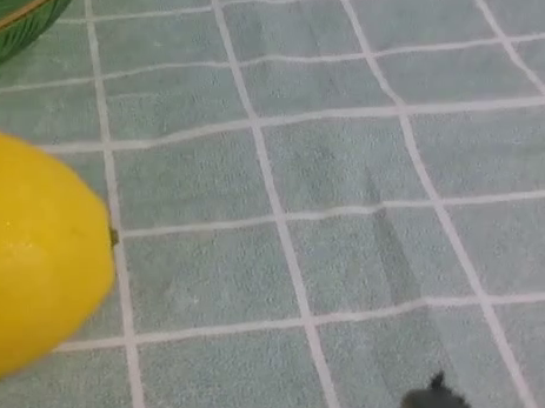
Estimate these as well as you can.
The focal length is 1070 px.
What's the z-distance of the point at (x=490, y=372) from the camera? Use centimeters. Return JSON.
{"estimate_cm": 27.5}

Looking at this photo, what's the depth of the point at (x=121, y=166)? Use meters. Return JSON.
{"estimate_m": 0.329}

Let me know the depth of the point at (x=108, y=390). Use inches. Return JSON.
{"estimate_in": 10.4}

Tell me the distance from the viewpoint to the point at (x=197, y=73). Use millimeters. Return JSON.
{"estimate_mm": 367}

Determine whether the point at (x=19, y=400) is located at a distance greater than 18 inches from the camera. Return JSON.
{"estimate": false}

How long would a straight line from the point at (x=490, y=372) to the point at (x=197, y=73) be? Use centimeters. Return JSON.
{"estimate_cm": 15.0}

